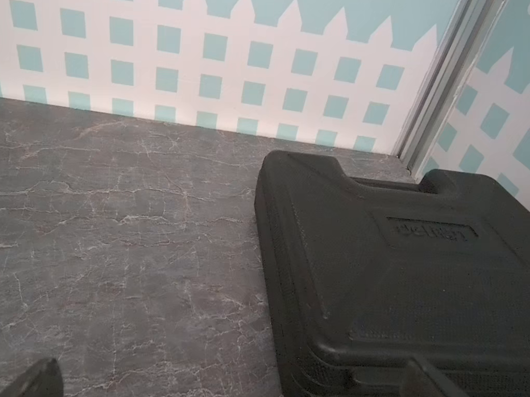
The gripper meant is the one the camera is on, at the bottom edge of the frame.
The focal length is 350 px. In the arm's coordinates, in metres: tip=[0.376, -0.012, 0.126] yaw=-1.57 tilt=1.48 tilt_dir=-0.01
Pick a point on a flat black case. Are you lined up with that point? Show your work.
Flat black case: at (443, 284)
Going straight down, the gripper lands: below the picture
Offset right in the picture ≈ 0.136 m
Offset up in the picture ≈ 0.100 m
Picture right, in the arm's axes = (cos(yaw), sin(yaw)) = (cos(-1.57), sin(-1.57)) = (0.001, -1.000)
Picture up, in the arm's axes = (-sin(yaw), cos(yaw)) = (1.000, 0.001)
Move = offset right · picture right + offset up · picture up = 0.136 · (0.001, -1.000) + 0.100 · (1.000, 0.001) = (0.100, -0.136) m
New position = tip + move = (0.376, -0.012) + (0.100, -0.136) = (0.476, -0.148) m
Distance to move = √(0.100² + (-0.136)²) = 0.169 m
Lined up (within 0.02 m)? 0.169 ≥ 0.02, so no
